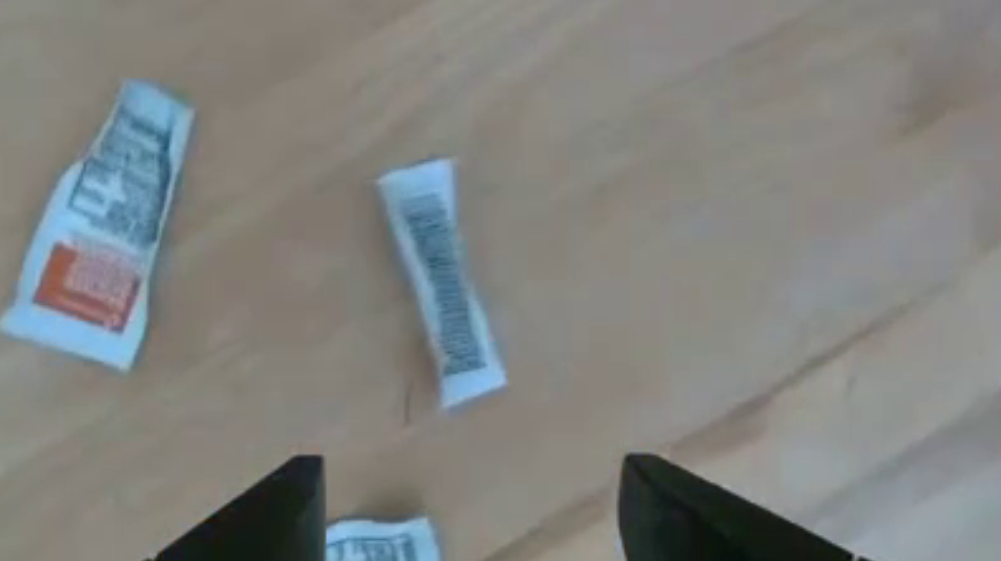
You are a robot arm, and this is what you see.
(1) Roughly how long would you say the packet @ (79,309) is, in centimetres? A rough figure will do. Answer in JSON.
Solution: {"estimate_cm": 6}
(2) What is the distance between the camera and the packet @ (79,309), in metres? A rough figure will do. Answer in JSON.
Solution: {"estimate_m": 0.18}
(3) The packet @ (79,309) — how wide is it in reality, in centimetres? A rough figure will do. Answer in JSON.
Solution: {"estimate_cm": 2}
